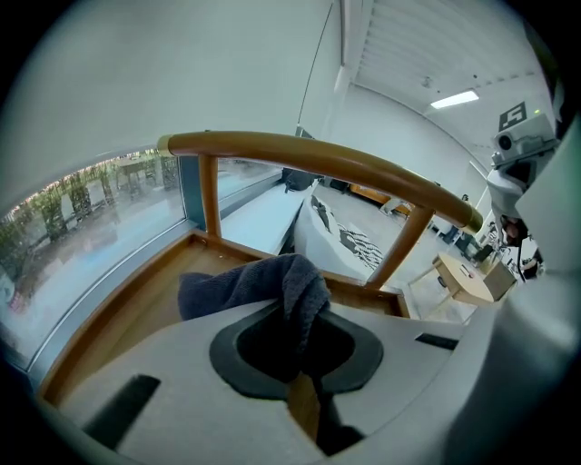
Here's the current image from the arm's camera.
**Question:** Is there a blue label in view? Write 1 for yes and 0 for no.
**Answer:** 0

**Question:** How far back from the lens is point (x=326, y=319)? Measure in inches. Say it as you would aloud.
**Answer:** Three inches.

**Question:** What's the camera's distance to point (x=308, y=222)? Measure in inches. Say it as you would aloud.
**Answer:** Thirty-three inches.

